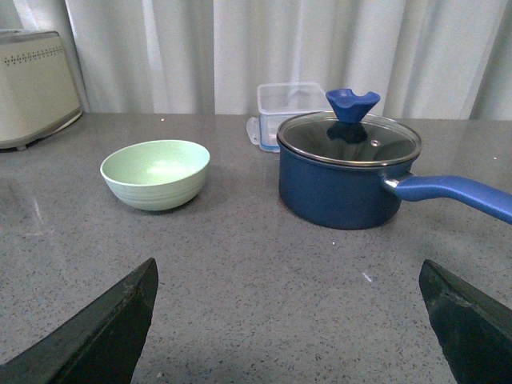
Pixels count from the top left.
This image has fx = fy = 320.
Operator: Distance between end-effector fingertips and the pot at [346, 176]?
Robot: roughly 24.8 cm
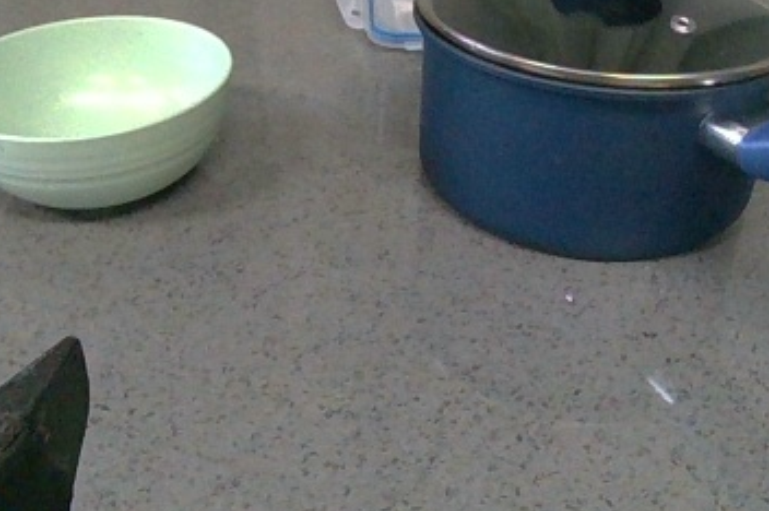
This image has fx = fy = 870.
Operator: Distance between end-effector fingertips and the pot at [601, 114]?
Robot: roughly 24.8 cm
